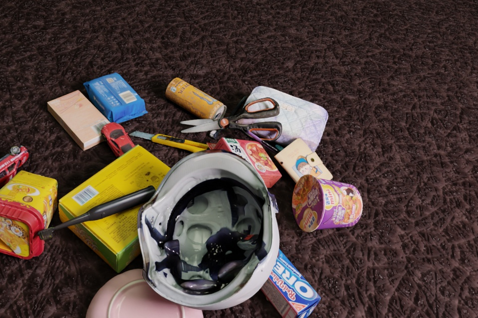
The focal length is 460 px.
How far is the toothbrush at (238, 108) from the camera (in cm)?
110.5
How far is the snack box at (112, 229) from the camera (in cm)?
85.7
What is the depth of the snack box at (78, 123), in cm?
103.2
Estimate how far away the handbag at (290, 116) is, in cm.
107.0
